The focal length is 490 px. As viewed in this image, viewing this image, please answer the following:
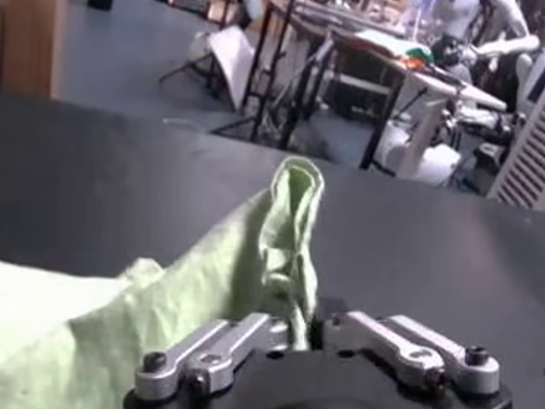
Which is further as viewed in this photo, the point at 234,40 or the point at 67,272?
the point at 234,40

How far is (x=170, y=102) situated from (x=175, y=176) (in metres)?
2.69

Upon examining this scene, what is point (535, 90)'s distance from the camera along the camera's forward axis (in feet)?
6.22

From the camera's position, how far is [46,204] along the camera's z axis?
415 mm

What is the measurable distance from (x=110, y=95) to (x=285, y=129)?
118.4 cm

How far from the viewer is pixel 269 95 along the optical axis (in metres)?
2.39

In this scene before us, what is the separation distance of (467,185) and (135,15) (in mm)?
3639

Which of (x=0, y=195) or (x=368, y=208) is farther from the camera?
(x=368, y=208)

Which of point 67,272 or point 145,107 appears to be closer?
point 67,272

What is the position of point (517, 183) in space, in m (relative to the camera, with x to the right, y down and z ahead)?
(0.770, -0.065, 1.507)

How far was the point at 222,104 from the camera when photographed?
10.946 ft

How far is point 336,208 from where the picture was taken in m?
0.57

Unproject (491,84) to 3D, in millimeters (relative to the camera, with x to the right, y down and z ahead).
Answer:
(1235, -676, 2698)

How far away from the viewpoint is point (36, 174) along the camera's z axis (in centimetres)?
44.6

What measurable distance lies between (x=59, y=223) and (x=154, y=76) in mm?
3271

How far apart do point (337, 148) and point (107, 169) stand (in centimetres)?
283.6

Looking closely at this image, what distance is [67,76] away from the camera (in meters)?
2.98

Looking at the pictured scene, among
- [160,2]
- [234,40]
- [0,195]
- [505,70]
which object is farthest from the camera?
[160,2]

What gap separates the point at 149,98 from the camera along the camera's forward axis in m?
3.05

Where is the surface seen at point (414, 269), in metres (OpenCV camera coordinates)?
(0.148, 0.067, 0.506)

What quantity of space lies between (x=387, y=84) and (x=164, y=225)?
12.689 ft

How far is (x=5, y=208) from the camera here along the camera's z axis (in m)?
0.39

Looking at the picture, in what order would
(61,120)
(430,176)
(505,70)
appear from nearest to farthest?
(61,120) < (505,70) < (430,176)
